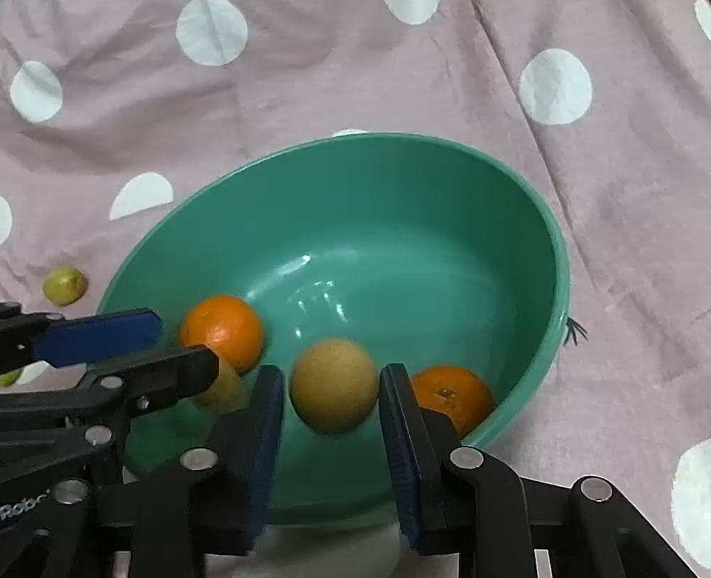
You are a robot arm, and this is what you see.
range offset the spot at pixel x=584, y=207 behind the bowl located at x=533, y=218: 118 millimeters
estimated depth of the spot at pixel x=196, y=471: 73 millimeters
farthest of the spot at pixel x=41, y=78 and the spot at pixel x=617, y=64: The spot at pixel x=41, y=78
distance camera to the spot at pixel x=459, y=244: 241 millimeters
the spot at pixel x=560, y=239 depth estimate: 147 millimeters
camera depth of the spot at pixel x=641, y=570: 49 millimeters
